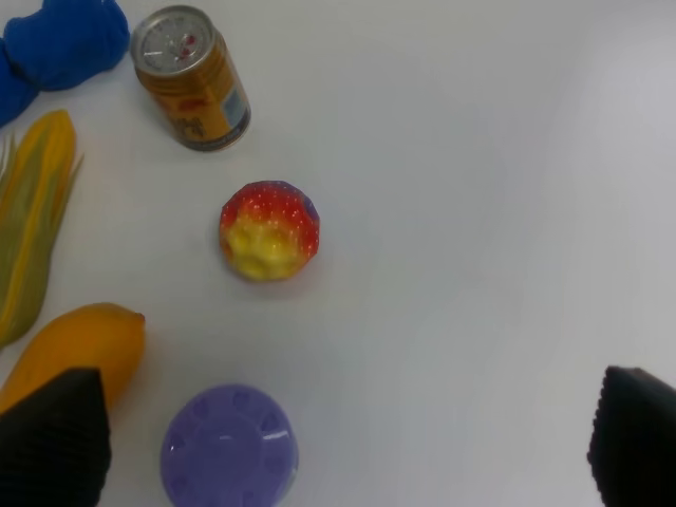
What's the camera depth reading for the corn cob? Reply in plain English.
That's 431 mm.

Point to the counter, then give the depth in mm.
(474, 211), 448 mm

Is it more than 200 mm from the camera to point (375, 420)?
Yes

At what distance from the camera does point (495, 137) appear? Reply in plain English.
That's 472 mm.

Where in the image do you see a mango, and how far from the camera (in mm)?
(73, 343), 371 mm

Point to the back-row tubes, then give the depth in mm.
I'd need a view that shows the back-row tubes, and this one doesn't.

